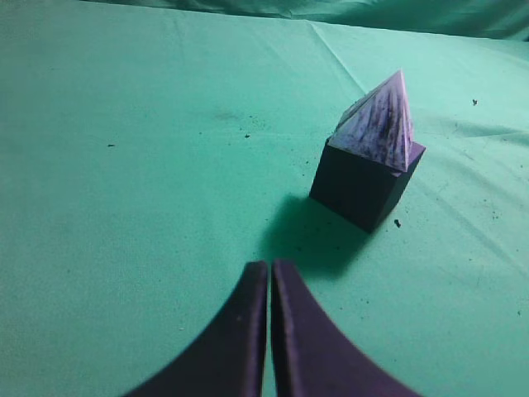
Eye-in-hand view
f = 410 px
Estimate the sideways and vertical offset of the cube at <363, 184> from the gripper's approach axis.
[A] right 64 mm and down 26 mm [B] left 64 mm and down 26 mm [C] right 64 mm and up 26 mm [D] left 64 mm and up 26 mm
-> [A] right 64 mm and down 26 mm
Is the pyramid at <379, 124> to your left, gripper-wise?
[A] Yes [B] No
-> [B] No
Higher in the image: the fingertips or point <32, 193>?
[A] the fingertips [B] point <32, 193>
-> [B] point <32, 193>
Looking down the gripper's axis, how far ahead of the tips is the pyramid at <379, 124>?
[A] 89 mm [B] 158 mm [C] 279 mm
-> [B] 158 mm
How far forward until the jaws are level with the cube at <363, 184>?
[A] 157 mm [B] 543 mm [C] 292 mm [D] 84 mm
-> [A] 157 mm
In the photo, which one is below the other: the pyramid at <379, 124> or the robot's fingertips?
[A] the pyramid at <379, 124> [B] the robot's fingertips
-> [B] the robot's fingertips
